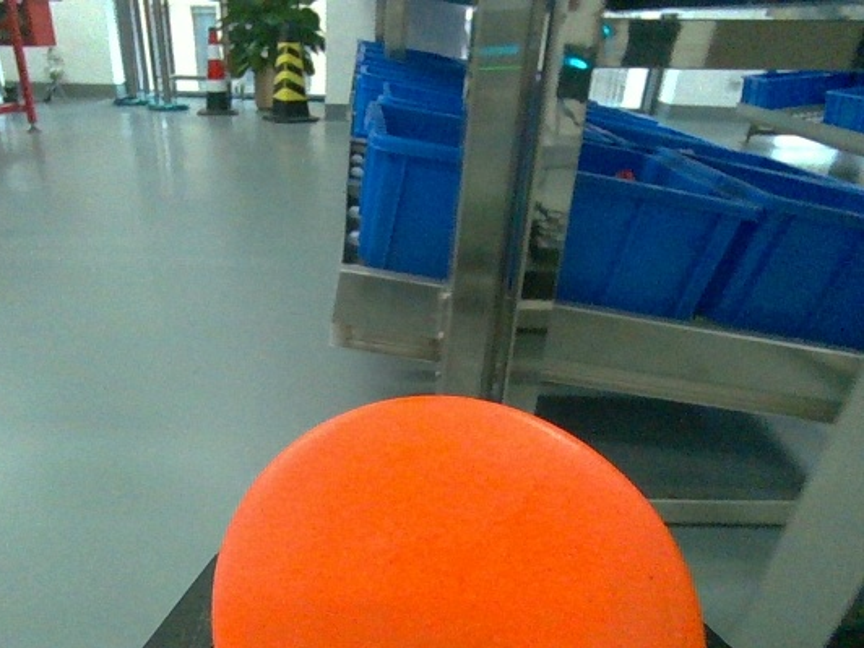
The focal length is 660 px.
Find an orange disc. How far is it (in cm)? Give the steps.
Pixel: (453, 600)
Edges: (215, 587), (692, 587)
Size in pixels = 692 - 215 = 477 px
True size ≈ 4.9 cm
Depth = focal length * true size / size in pixels = 660 * 4.9 / 477 = 6.8 cm
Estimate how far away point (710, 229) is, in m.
0.805
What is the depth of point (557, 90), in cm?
58.5
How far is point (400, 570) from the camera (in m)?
0.063
